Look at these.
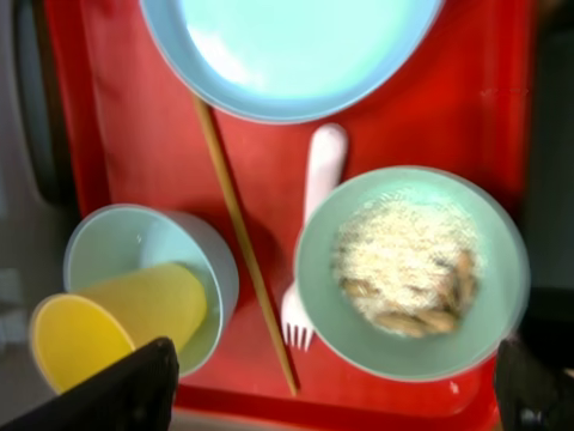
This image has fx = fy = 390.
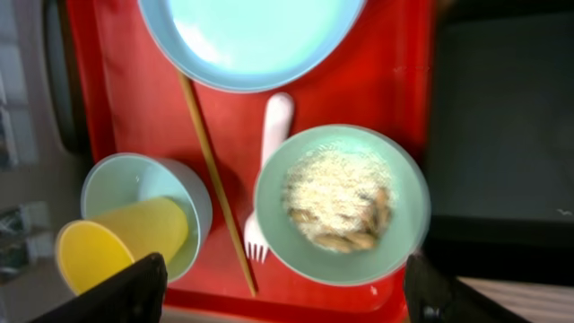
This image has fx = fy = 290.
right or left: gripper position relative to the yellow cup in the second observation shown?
right

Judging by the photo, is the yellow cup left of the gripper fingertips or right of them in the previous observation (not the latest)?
left

